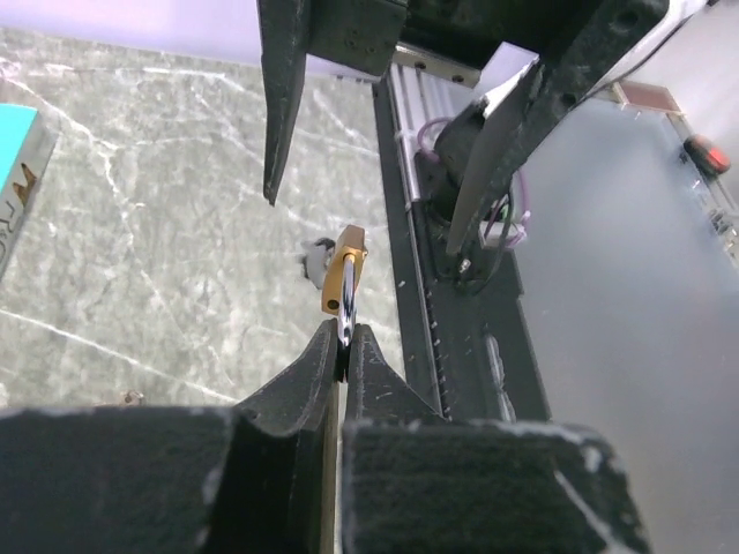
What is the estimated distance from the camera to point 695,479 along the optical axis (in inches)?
18.94

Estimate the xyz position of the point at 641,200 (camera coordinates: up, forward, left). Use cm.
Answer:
(12.4, 69.4, -42.4)

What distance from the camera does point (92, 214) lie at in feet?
1.533

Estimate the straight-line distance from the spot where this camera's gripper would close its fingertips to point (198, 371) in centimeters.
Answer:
31.3

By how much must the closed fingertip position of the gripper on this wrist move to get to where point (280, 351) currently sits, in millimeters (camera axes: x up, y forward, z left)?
(-52, 294, 80)

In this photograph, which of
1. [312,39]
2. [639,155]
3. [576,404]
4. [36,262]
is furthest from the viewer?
[639,155]

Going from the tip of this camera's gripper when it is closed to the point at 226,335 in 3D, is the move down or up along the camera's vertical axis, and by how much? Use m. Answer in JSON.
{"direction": "down", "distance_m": 0.036}

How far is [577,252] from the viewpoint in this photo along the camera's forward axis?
0.604 metres

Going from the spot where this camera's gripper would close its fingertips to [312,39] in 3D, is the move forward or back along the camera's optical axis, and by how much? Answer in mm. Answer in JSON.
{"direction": "forward", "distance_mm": 56}

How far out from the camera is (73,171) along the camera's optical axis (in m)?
0.486

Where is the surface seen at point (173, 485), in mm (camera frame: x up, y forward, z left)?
(-14, 31, 13)

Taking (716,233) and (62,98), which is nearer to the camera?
(62,98)

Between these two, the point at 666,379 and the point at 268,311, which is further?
the point at 666,379

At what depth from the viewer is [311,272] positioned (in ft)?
1.614

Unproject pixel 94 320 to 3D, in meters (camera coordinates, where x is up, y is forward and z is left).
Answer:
(-0.037, 0.416, 0.254)

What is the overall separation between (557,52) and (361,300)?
1.159 feet

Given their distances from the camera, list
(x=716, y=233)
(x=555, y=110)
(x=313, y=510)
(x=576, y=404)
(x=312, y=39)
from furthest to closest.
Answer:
(x=716, y=233), (x=576, y=404), (x=312, y=39), (x=555, y=110), (x=313, y=510)

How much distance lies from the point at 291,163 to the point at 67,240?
0.850 feet

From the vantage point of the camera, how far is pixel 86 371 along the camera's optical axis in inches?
15.49

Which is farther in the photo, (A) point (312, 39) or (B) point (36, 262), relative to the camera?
(B) point (36, 262)

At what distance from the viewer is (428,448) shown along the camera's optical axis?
1.29 inches

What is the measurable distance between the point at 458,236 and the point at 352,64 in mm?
96

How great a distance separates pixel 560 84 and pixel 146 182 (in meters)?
0.463

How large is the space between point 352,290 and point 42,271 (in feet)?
1.327

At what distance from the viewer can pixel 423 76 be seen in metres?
0.714

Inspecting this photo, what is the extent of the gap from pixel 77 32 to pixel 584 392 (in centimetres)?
80.2

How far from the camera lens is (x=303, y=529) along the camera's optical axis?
0.067 m
